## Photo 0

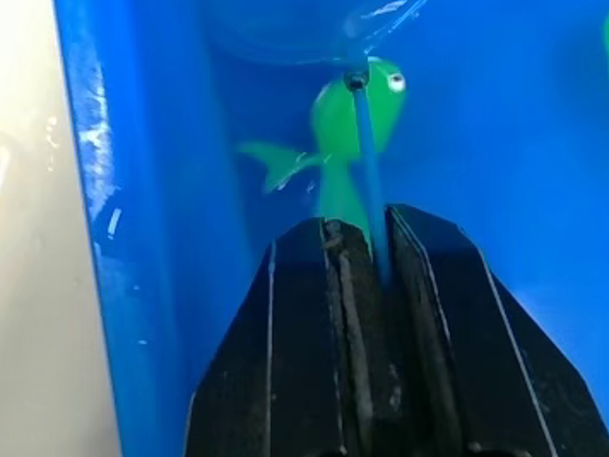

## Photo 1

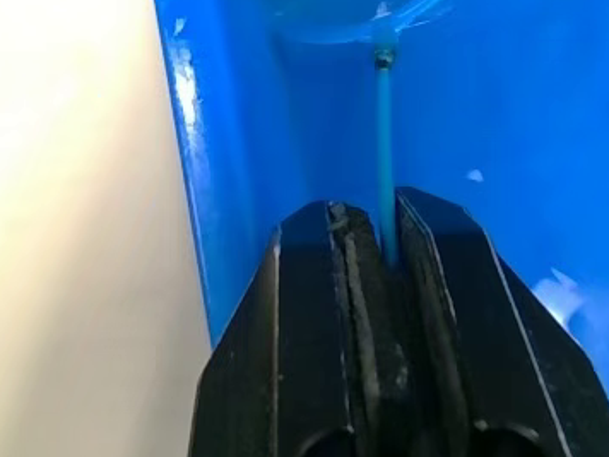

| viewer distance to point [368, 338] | 2.6 inches |
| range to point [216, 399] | 2.5 inches |
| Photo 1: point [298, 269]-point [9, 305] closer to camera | Point [298, 269] |
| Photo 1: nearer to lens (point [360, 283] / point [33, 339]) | Point [360, 283] |
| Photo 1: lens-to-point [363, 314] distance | 2.7 inches |
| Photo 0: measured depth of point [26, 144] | 6.8 inches |
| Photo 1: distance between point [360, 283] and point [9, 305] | 5.7 inches |
